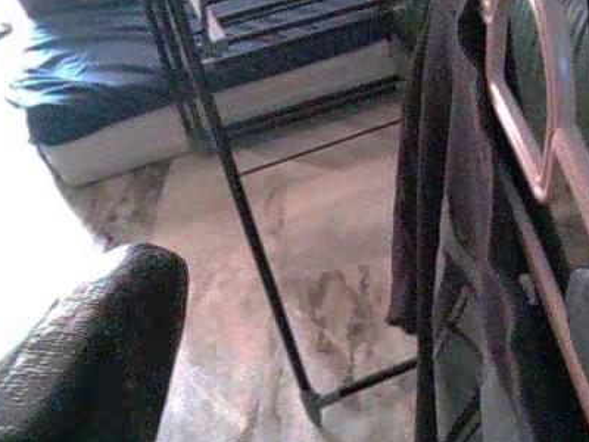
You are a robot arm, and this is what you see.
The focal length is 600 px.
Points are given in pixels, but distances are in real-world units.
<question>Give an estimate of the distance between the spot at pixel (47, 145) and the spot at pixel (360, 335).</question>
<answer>Around 78.7 centimetres</answer>
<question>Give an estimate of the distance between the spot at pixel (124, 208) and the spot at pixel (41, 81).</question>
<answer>Around 32.2 centimetres</answer>
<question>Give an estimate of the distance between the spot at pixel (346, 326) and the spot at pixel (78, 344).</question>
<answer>Around 96.5 centimetres</answer>
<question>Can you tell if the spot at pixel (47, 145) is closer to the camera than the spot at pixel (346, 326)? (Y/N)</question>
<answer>N</answer>
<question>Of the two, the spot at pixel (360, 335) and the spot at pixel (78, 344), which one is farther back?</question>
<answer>The spot at pixel (360, 335)</answer>
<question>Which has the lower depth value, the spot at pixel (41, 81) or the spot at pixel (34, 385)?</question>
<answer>The spot at pixel (34, 385)</answer>
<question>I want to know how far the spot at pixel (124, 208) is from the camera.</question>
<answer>Around 133.8 centimetres</answer>
